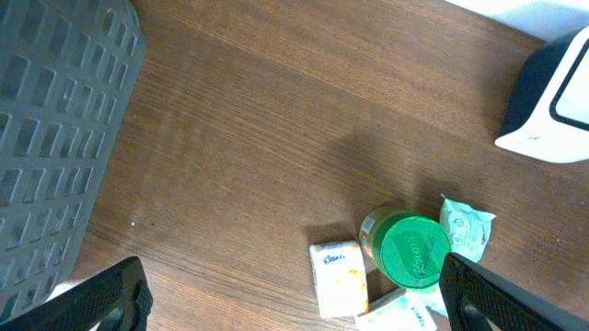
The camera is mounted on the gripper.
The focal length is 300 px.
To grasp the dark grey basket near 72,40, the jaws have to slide left.
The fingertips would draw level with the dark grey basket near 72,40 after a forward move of 0.164 meters.
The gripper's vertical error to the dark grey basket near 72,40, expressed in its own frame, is 0.059 meters up.
